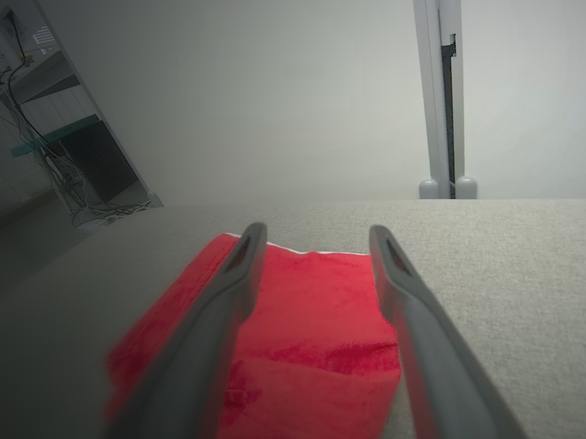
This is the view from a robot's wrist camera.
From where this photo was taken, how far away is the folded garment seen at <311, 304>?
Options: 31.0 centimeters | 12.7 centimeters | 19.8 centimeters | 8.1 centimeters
19.8 centimeters
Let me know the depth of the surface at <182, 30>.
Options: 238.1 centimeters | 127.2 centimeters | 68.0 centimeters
68.0 centimeters
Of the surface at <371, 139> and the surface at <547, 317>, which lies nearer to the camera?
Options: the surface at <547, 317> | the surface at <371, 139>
the surface at <547, 317>
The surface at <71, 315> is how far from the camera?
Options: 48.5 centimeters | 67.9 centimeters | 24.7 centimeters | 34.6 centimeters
34.6 centimeters
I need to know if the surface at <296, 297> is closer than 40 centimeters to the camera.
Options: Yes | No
Yes
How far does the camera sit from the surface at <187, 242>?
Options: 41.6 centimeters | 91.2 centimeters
41.6 centimeters
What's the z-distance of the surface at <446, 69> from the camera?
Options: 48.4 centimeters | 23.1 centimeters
48.4 centimeters
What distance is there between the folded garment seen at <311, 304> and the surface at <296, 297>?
1.3 centimeters.
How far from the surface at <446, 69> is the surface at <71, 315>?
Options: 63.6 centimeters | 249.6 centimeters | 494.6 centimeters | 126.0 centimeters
63.6 centimeters
